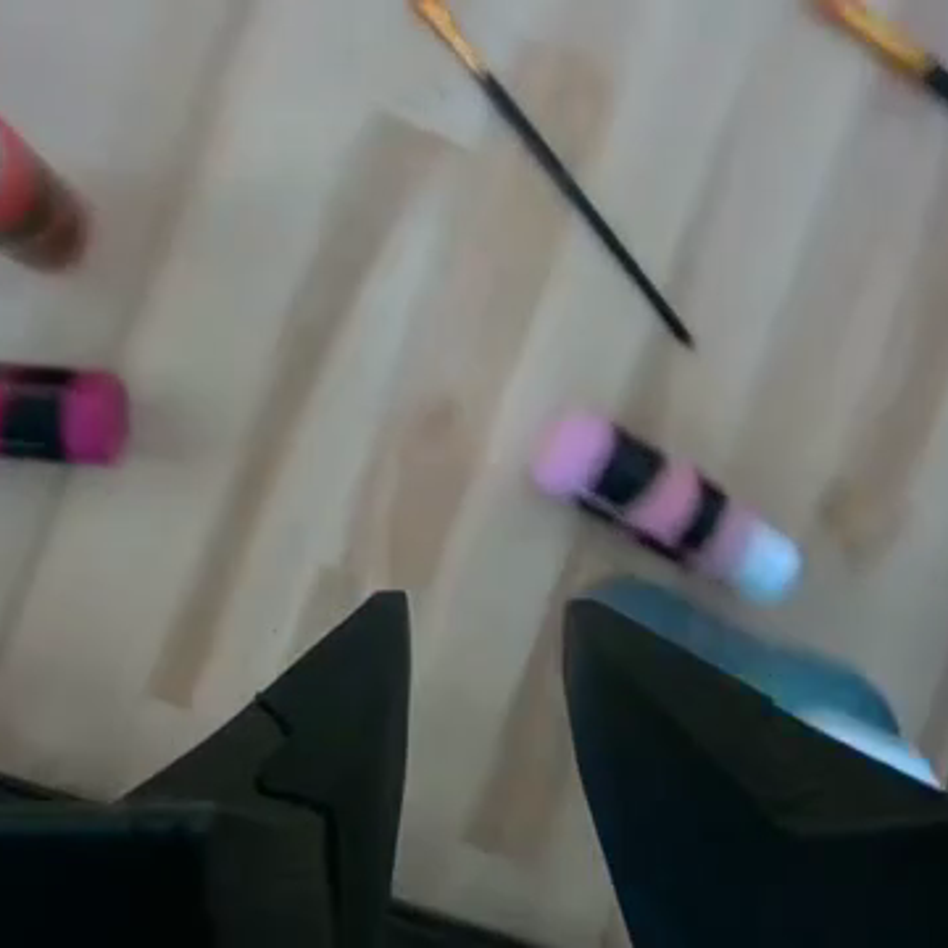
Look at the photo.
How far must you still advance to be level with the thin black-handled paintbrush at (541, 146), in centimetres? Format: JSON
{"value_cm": 24.8}

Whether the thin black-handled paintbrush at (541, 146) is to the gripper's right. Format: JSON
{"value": true}

